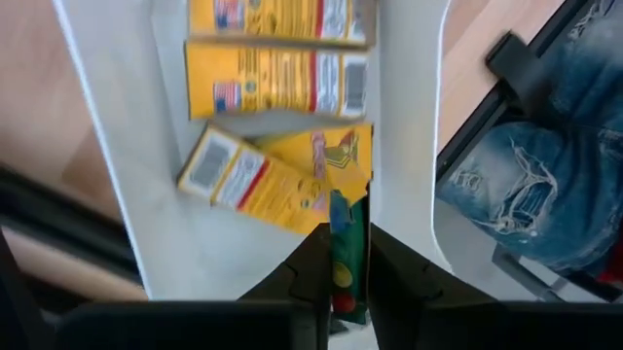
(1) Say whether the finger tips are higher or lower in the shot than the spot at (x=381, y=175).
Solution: Lower.
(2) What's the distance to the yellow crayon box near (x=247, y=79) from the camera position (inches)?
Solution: About 6.2 in.
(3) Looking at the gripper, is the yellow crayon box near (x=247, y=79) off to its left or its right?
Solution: Left.
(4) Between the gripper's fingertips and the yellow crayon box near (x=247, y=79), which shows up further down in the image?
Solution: The gripper's fingertips.
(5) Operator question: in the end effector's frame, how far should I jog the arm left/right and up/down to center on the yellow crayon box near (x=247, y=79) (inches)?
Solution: 1.7 in left, then 1.9 in up.
